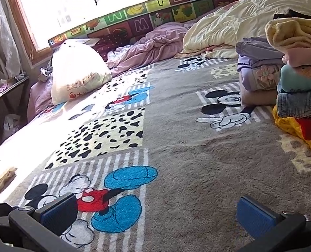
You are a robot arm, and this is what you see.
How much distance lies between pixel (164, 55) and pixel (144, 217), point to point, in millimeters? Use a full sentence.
Pixel (164, 55) and pixel (144, 217) sit about 1222 millimeters from each other.
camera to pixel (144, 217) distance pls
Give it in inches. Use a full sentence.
From the viewpoint of this photo, pixel (144, 217) is 14.6 inches away.
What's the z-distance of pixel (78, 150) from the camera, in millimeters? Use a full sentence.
The z-distance from the camera to pixel (78, 150) is 667 millimeters.
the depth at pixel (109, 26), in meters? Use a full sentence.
Pixel (109, 26) lies at roughly 1.765 meters from the camera.
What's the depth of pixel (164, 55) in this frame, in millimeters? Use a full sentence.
Measured from the camera, pixel (164, 55) is 1443 millimeters away.
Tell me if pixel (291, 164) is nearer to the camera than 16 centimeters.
No.
